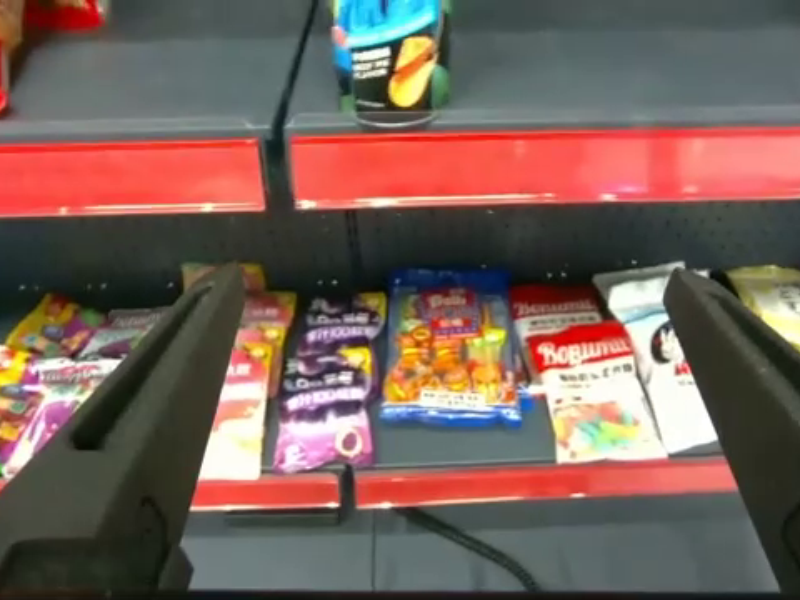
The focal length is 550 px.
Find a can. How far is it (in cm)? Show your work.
Pixel: (390, 35)
Endpoints: (335, 65), (447, 65)
Size in pixels = 447 - 335 = 112 px
Actual size ≈ 6.0 cm
Depth = focal length · actual size / size in pixels = 550 · 6.0 / 112 = 29.5 cm
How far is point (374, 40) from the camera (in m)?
0.277
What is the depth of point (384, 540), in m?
0.935
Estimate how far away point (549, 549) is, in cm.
93.1
